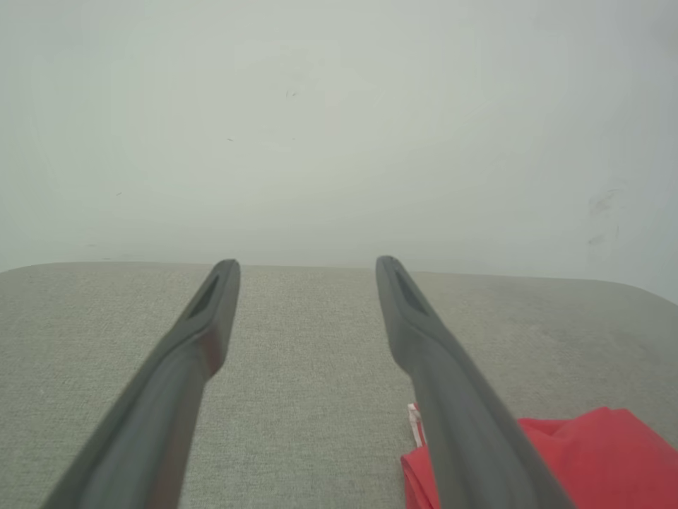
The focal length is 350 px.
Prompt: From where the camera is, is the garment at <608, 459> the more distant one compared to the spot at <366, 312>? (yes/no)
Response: no

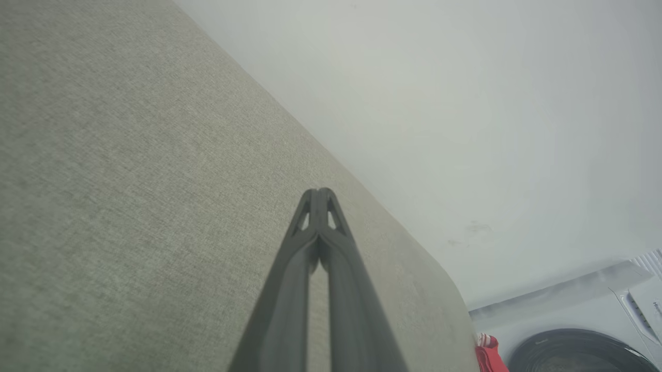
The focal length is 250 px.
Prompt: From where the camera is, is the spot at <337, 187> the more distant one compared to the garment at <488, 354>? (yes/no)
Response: no

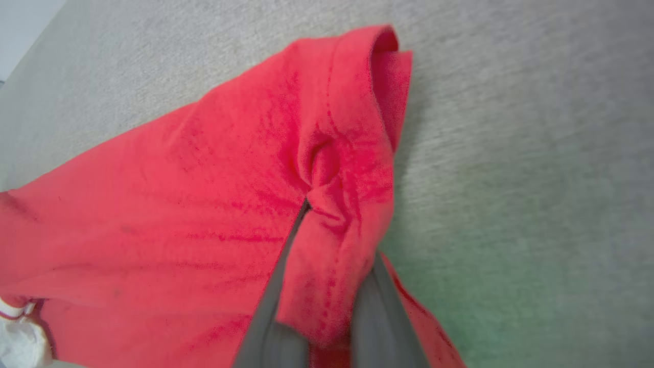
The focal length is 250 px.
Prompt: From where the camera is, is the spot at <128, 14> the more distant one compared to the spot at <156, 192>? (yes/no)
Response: yes

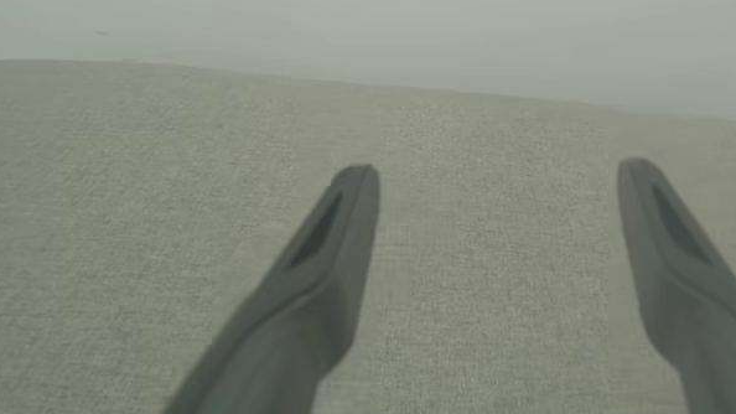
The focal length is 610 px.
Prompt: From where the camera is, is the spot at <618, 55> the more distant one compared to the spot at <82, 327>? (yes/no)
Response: yes

